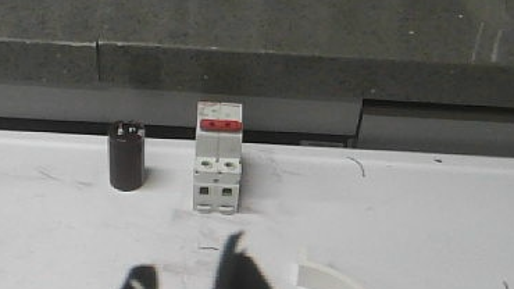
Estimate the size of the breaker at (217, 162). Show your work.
Physical span ≈ 8.3 cm
Edge pixels: (216, 210), (219, 103)
Apparent span = √((219 − 216)² + (210 − 103)²) = 107 px
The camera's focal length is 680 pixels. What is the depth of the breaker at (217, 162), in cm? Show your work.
Depth = focal length × physical span ÷ apparent span = 680 × 8.3 ÷ 107 = 52.7 cm
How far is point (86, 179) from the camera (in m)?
0.567
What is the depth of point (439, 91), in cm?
56.3
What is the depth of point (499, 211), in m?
0.547
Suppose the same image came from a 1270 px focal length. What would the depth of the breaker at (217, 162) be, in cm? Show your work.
Depth = focal length × physical span ÷ apparent span = 1270 × 8.3 ÷ 107 = 98.5 cm
